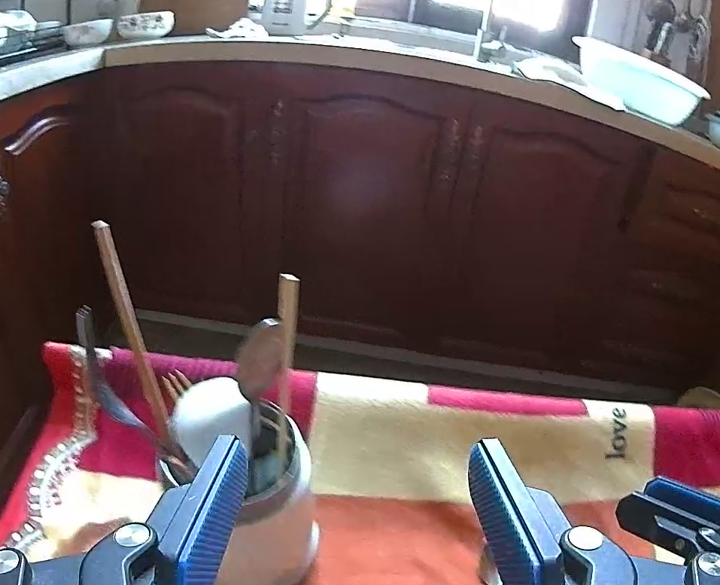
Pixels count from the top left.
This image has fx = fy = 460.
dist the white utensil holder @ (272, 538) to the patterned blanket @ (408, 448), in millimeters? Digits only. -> 164
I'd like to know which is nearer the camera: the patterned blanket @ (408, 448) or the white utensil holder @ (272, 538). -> white utensil holder
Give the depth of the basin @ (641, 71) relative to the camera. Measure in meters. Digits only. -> 0.819
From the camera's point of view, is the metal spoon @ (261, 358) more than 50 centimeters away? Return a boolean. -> False
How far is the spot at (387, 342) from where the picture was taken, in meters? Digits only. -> 1.210
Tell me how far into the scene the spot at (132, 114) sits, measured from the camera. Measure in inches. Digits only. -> 36.0
